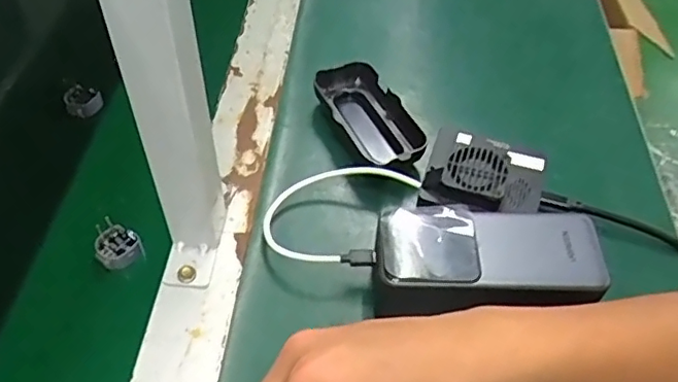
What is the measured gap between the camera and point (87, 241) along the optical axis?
16.09 inches

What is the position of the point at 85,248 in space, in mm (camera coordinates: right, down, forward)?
(-171, 39, 406)

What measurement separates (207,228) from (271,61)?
18.9 cm

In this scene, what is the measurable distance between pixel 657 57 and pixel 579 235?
1135mm

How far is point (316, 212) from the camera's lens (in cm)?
42.2

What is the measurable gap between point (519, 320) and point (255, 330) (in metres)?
0.16

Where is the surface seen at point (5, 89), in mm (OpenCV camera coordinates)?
(-442, -135, 797)

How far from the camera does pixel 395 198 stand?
43.0 cm

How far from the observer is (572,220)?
1.176 ft

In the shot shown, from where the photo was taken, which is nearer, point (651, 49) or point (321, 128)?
point (321, 128)

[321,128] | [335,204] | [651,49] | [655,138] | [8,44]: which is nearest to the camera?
[335,204]

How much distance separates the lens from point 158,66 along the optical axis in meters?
0.28

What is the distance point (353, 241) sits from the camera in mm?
393

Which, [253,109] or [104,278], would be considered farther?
[253,109]

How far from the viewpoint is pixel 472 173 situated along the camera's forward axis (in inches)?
15.46

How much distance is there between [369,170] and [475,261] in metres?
0.11

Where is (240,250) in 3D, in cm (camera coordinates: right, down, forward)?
(-6.6, 4.0, 40.2)

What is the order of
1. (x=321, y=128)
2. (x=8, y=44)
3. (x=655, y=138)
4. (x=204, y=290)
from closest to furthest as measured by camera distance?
(x=204, y=290) < (x=321, y=128) < (x=8, y=44) < (x=655, y=138)

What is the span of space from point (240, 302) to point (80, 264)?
0.12 meters

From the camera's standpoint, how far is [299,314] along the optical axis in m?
0.38

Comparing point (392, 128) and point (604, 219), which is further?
point (392, 128)

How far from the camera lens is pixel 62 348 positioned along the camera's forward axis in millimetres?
387

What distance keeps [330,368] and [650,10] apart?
1.18m
